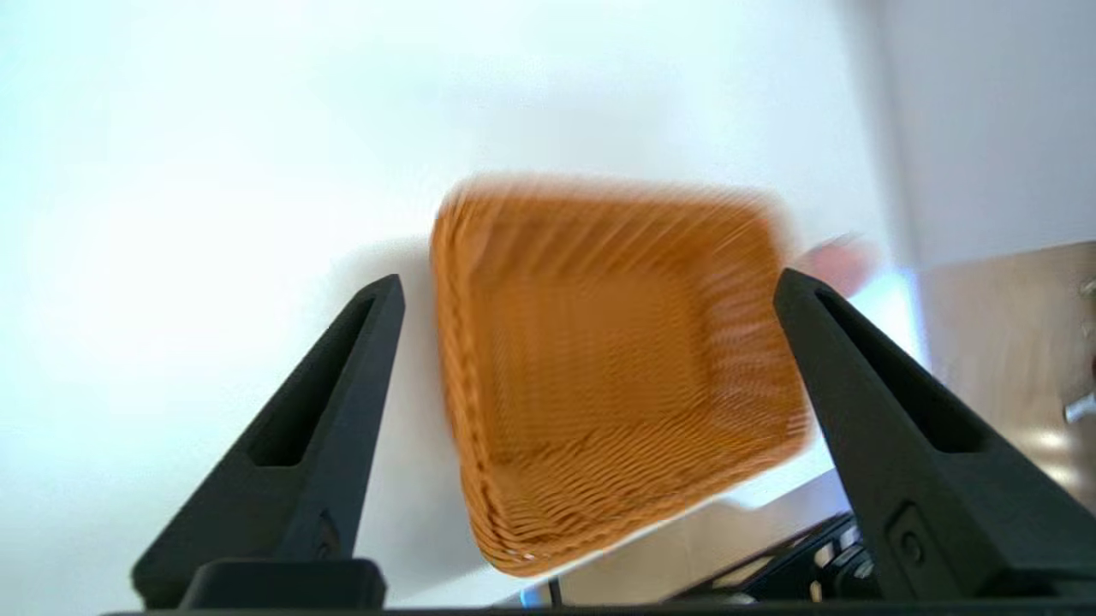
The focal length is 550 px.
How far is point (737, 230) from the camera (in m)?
0.417
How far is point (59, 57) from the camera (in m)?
0.259
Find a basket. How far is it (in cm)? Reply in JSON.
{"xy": [616, 359], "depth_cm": 42.1}
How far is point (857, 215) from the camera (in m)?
0.709
